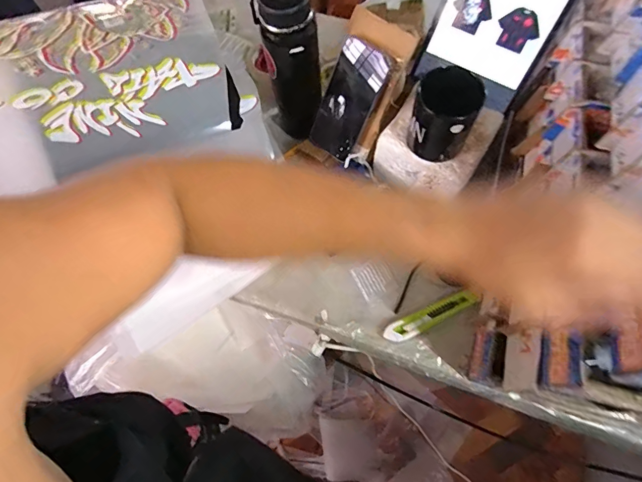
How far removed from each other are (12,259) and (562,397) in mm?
470

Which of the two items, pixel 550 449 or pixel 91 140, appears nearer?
pixel 91 140

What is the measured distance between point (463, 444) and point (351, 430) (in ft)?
1.116

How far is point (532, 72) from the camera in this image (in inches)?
22.25

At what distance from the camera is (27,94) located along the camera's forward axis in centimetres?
48.1

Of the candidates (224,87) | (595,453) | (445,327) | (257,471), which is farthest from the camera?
(595,453)

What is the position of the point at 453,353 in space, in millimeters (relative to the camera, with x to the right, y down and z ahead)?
(189, 160, 575)

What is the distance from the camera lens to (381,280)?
62.6 cm

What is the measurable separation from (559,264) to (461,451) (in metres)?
1.182

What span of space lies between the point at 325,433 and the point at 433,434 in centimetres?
33.1

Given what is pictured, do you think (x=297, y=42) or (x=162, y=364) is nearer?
(x=297, y=42)

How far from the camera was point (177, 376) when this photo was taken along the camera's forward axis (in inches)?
32.09

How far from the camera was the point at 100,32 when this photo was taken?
0.544m

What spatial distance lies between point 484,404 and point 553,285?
1.163 meters

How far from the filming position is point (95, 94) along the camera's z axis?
19.23 inches

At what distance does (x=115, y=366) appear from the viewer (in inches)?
30.96

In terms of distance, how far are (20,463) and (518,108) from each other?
66.3 centimetres

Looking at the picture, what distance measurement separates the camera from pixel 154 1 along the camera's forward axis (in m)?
0.600

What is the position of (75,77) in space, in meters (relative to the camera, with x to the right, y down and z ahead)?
(-0.302, -0.201, 0.498)

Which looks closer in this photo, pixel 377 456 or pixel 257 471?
pixel 257 471

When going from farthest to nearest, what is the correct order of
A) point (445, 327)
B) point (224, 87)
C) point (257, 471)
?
point (445, 327)
point (224, 87)
point (257, 471)

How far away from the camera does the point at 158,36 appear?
0.542 m

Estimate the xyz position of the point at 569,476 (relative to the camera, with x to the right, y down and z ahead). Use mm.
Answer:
(700, 663, 1135)
